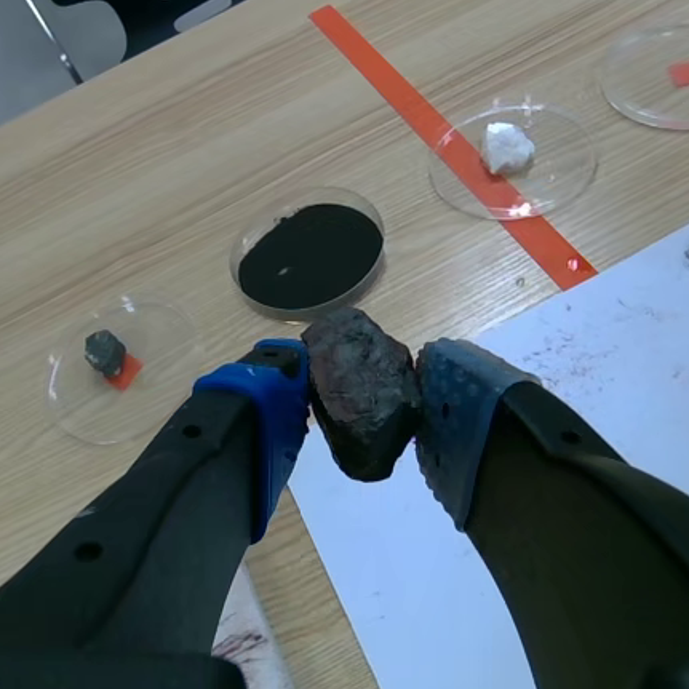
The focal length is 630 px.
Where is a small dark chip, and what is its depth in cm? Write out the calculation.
Position in the image: (103, 349)
Endpoints: (86, 338), (123, 367)
Span in the image = √((123 - 86)² + (367 - 338)²) = 47 px
True span ≈ 2.5 cm
Distance = focal length × true span / span in the image = 630 × 2.5 / 47 = 33.5 cm
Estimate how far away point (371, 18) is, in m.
0.467
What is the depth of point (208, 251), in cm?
38.3
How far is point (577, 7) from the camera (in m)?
0.416
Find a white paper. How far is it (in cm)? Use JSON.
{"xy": [681, 354], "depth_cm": 27.8}
